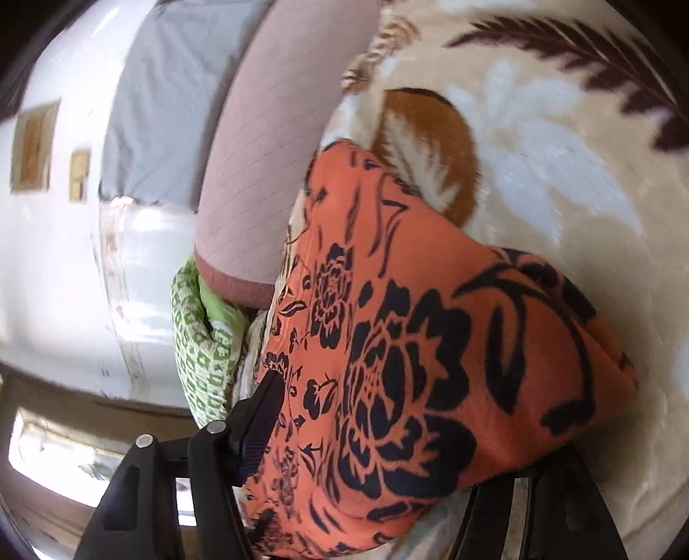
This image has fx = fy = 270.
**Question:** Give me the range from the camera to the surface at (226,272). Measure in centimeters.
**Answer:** 49.4 cm.

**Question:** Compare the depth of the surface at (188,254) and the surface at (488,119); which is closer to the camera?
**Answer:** The surface at (488,119).

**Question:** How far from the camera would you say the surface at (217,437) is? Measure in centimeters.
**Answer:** 7.2 cm.

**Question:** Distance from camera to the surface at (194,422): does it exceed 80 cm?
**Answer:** Yep.

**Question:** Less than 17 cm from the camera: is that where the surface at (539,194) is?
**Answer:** Yep.

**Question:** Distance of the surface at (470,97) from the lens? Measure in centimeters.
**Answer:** 10.6 cm.

